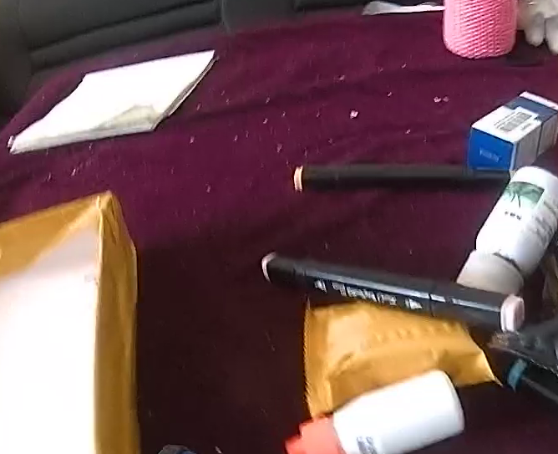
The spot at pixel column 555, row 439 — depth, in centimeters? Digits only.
17.4
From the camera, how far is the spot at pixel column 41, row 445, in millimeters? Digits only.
215
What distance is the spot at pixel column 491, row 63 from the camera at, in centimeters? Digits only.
47.2
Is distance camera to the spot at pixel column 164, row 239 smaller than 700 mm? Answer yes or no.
yes
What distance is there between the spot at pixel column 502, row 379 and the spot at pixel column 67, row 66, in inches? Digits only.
58.2
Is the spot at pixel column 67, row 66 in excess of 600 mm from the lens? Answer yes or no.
yes
